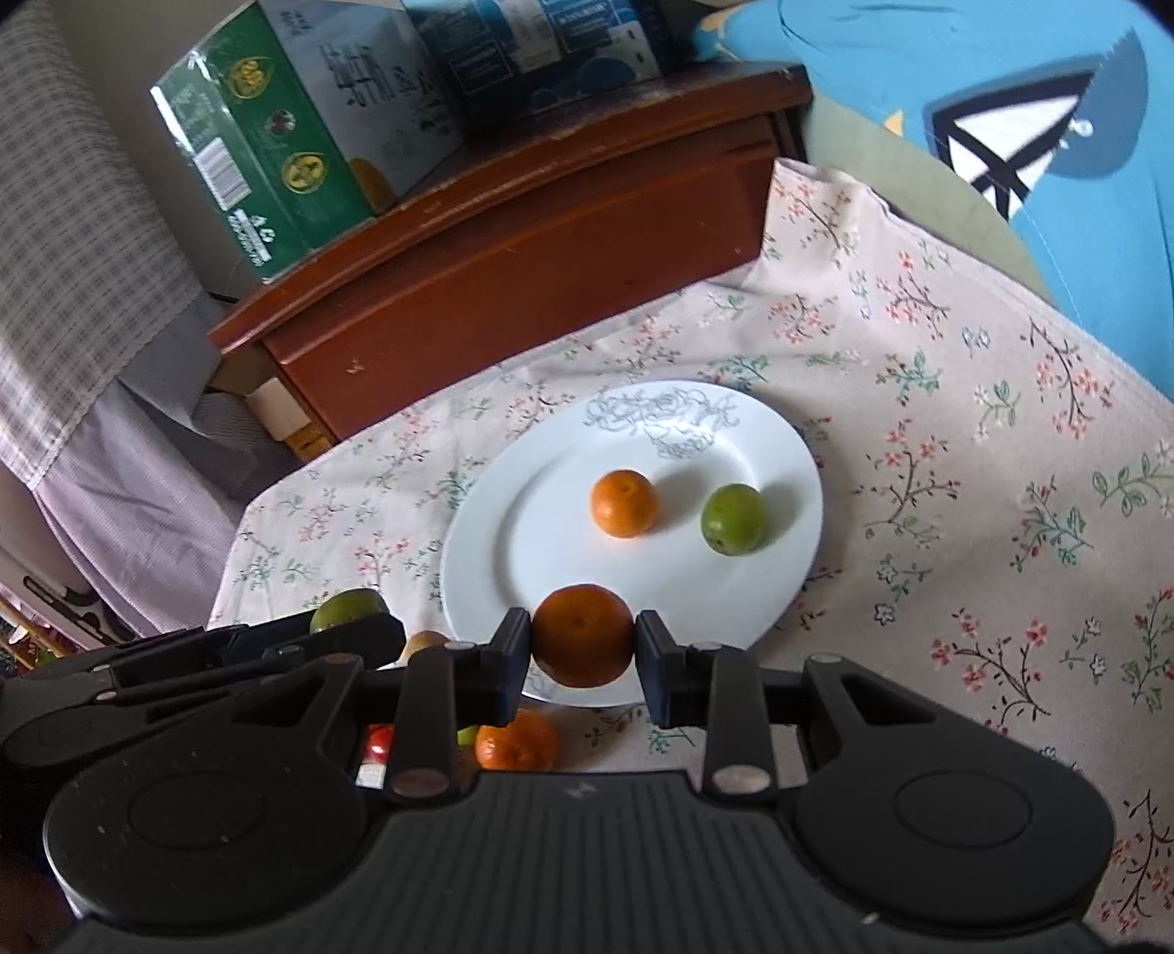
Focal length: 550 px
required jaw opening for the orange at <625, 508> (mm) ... 32
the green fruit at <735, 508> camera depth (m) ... 0.23
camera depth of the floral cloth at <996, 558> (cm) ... 19
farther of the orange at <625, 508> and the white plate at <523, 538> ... white plate
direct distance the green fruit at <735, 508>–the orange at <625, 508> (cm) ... 5
